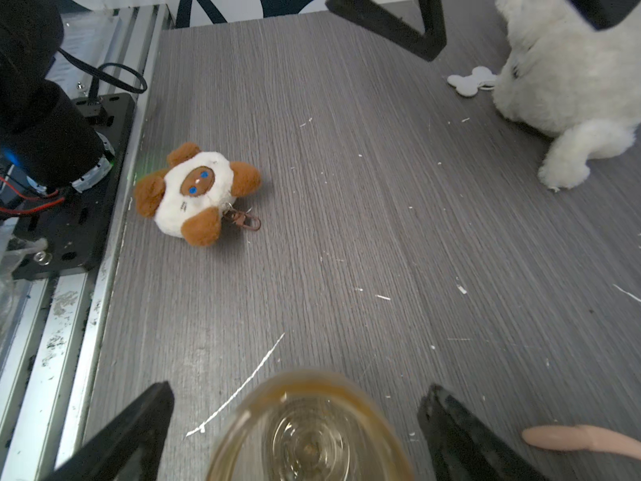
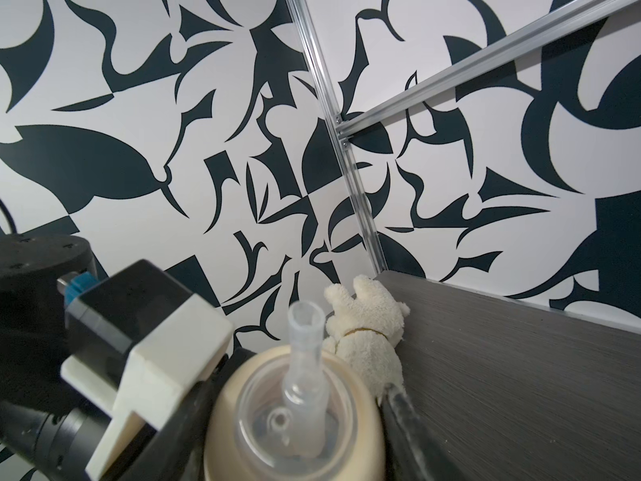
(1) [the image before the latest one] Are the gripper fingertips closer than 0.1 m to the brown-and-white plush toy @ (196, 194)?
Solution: No
